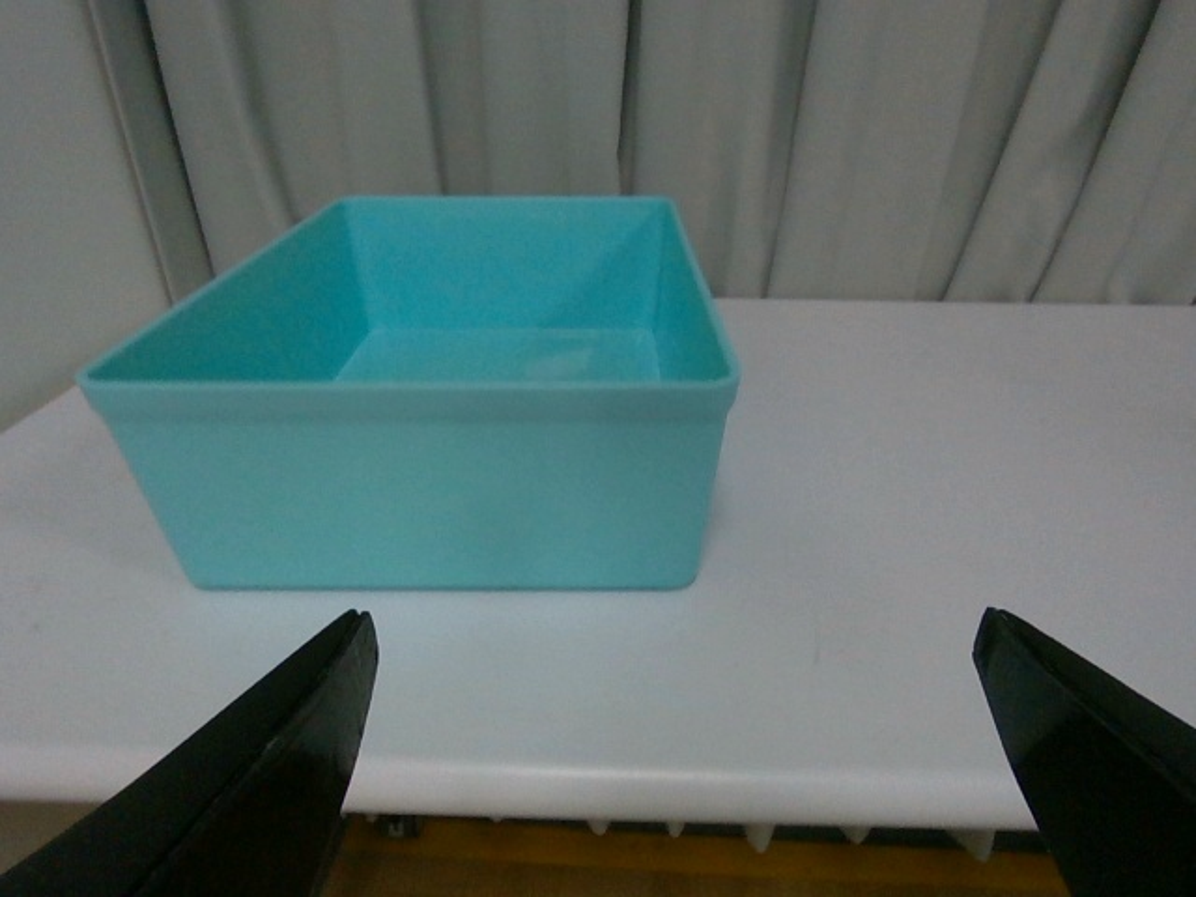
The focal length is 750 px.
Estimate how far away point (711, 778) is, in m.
0.259
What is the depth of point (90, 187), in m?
0.527
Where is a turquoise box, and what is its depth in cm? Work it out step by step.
Location: (440, 475)
Edges: (86, 393), (735, 393)
Size in the image = 735 - 86 = 649 px
Actual size ≈ 24.0 cm
Depth = focal length × actual size / size in the image = 750 × 24.0 / 649 = 27.7 cm
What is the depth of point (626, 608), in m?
0.329
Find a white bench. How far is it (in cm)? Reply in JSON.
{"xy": [937, 522], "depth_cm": 39.1}
